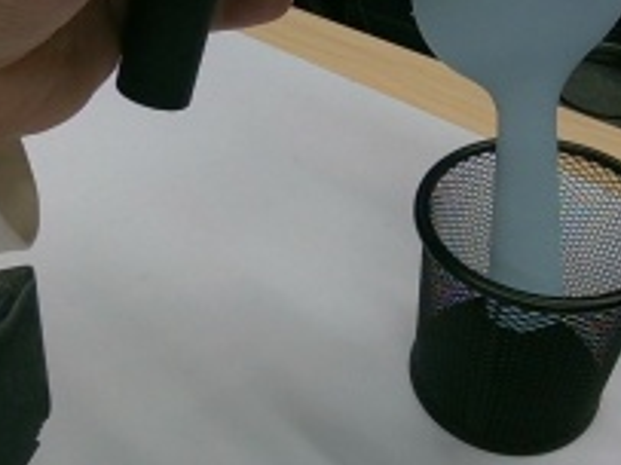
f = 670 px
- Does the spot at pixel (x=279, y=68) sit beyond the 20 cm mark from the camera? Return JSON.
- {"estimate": true}
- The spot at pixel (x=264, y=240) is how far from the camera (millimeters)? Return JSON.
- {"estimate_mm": 374}
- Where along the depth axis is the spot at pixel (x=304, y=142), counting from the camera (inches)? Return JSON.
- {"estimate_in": 17}
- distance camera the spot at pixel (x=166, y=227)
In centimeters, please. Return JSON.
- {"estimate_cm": 39}
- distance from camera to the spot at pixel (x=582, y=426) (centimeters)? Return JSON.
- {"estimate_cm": 27}
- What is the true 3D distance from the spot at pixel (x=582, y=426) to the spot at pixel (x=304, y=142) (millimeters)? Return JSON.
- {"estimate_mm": 249}
